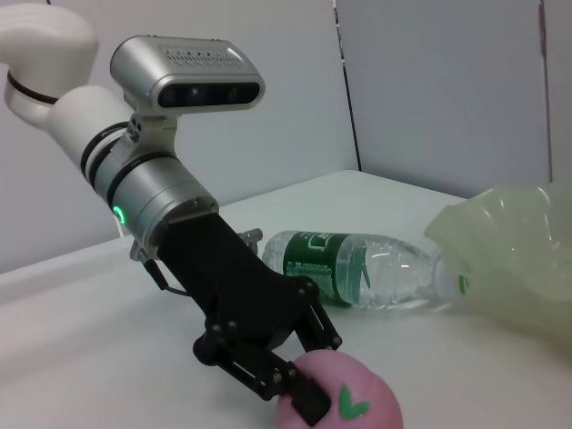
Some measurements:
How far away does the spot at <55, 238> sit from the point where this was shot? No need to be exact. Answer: It's about 80cm away.
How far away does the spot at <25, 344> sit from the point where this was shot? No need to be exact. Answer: It's about 53cm away.
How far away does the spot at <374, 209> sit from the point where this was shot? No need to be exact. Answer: It's about 72cm away.
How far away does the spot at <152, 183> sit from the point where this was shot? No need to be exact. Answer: It's about 35cm away.
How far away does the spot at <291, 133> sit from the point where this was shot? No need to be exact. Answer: It's about 88cm away.
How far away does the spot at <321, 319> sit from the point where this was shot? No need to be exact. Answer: It's about 34cm away.
